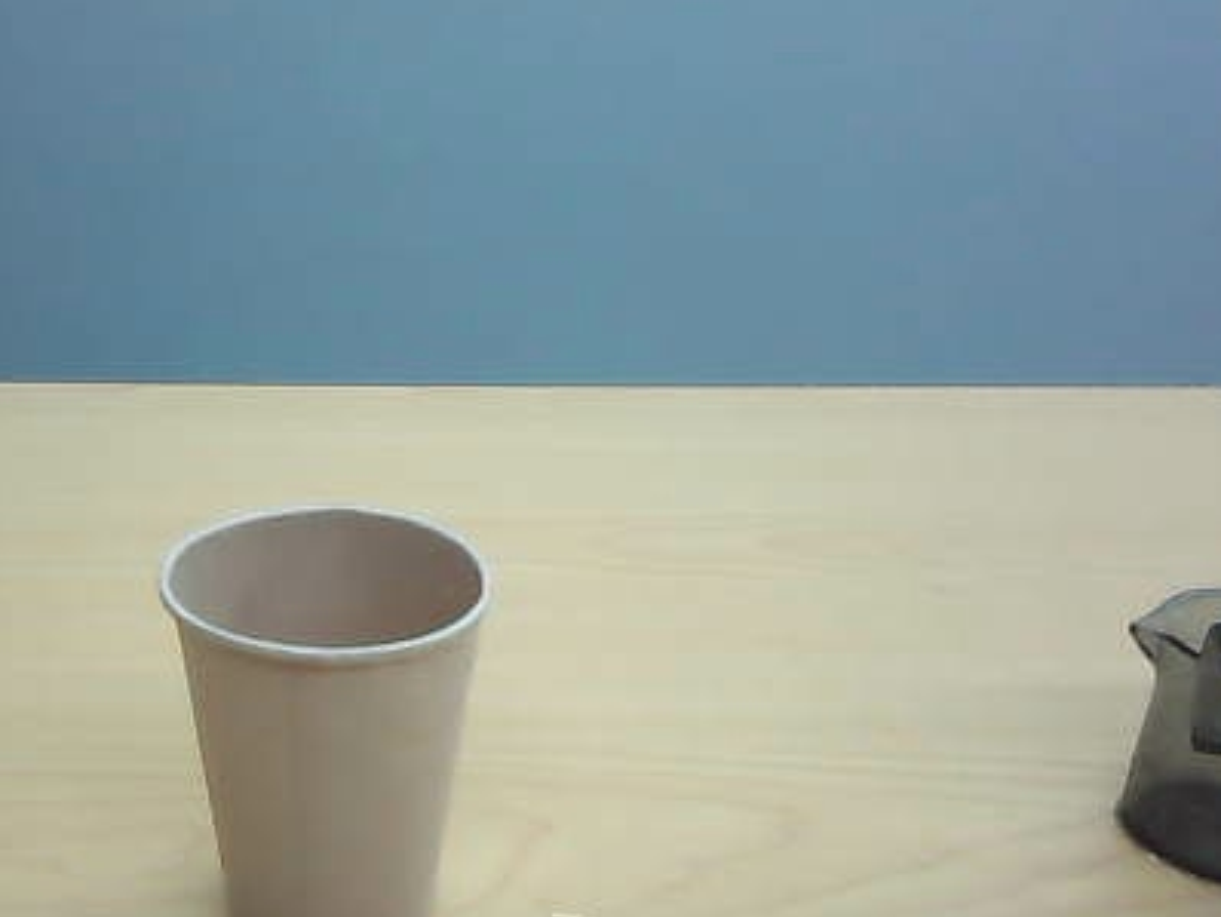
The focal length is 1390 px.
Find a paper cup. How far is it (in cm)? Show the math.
Pixel: (326, 746)
Edge pixels: (204, 760), (465, 705)
Apparent size = sqrt((465 - 204)^2 + (760 - 705)^2) = 267 px
Real size: about 6.0 cm
Distance from the camera = focal length * real size / apparent size = 1390 * 6.0 / 267 = 31.2 cm
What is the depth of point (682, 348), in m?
0.720
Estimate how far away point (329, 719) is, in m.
0.293
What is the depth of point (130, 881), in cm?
36.3
